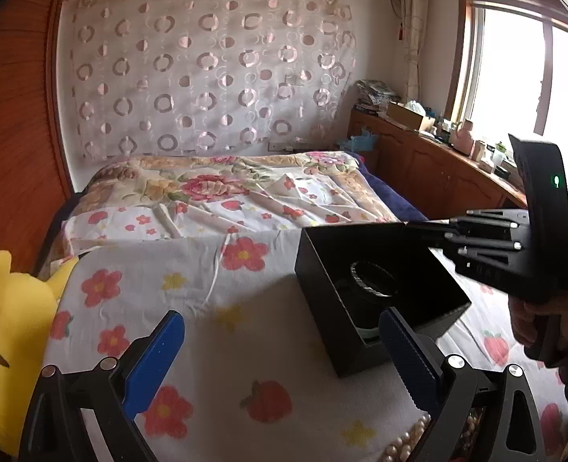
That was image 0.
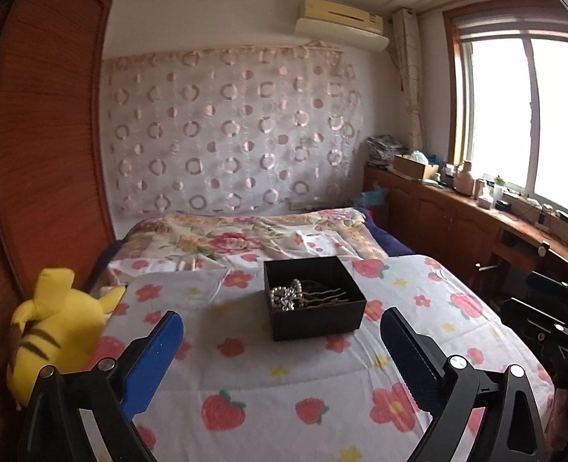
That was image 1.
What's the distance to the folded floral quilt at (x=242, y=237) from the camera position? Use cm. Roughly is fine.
I'd say 125 cm.
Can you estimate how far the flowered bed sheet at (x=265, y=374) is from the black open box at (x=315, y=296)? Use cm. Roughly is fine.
I get 15 cm.
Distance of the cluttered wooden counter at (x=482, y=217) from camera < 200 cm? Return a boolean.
true
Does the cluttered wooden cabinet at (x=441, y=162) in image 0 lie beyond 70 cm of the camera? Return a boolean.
true
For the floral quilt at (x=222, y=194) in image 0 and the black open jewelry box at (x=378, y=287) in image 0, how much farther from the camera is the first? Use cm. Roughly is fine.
Around 69 cm deeper.
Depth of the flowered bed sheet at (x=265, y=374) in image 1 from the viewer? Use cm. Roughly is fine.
Maybe 26 cm.
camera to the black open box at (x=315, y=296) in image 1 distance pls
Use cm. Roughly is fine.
Roughly 38 cm from the viewpoint.
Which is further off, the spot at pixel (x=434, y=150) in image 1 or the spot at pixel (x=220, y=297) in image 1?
I think the spot at pixel (x=434, y=150) in image 1.
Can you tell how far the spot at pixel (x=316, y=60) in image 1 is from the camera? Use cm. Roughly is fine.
Roughly 179 cm.
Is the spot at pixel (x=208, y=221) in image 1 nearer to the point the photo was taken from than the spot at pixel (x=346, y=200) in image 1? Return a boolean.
true
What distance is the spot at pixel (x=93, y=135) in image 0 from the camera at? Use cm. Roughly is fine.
The camera is 137 cm from the spot at pixel (x=93, y=135) in image 0.
